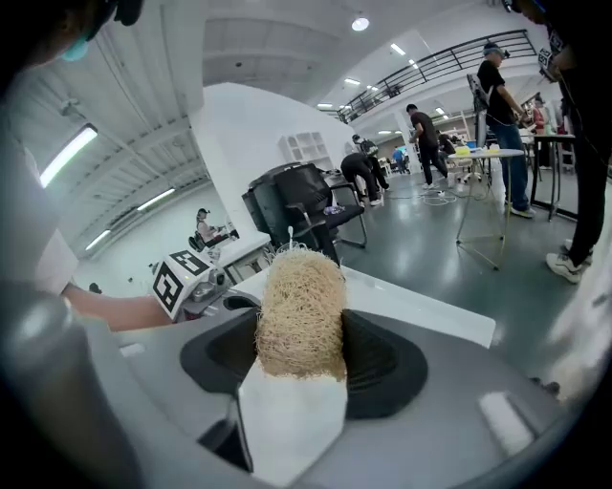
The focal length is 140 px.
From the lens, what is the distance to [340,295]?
0.308 ft

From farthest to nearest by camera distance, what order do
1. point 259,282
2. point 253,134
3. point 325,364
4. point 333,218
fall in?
point 253,134 > point 333,218 > point 259,282 > point 325,364

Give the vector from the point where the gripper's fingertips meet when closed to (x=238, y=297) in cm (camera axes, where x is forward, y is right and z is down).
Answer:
(10.9, -9.7, 4.3)

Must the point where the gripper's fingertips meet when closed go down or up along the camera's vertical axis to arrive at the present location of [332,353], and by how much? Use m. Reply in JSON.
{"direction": "down", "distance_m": 0.022}

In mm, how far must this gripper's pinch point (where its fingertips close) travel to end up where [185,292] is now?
138

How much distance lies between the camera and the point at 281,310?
8.5 cm

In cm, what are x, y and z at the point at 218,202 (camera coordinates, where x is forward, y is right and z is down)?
(428.8, -274.4, -118.3)

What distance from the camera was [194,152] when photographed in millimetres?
2637

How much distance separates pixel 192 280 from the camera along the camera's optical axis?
154mm

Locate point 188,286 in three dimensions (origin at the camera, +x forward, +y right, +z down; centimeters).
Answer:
(14.3, -13.6, 5.6)

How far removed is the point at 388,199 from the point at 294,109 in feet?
9.746

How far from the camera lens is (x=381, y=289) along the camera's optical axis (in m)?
0.293

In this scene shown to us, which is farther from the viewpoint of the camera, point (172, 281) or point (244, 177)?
point (244, 177)

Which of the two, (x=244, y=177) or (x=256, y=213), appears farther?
(x=244, y=177)

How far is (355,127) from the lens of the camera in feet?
16.031

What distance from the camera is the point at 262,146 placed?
8.255 feet

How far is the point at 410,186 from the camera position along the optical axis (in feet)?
8.988

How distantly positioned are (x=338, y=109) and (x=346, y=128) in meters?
3.245

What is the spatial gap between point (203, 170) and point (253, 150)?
226.2 cm

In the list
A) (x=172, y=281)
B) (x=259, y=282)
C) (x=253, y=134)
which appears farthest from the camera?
(x=253, y=134)

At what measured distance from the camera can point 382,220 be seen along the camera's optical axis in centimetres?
184.6

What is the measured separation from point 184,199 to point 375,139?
7.435m

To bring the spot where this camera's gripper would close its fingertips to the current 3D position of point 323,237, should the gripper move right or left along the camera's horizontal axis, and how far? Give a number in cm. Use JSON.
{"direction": "right", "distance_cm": 5.6}

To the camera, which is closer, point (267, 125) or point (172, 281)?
point (172, 281)

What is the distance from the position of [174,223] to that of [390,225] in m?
5.449

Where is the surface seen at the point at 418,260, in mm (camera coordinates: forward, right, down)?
(915, 873, 160)

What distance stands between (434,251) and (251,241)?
157.1 cm
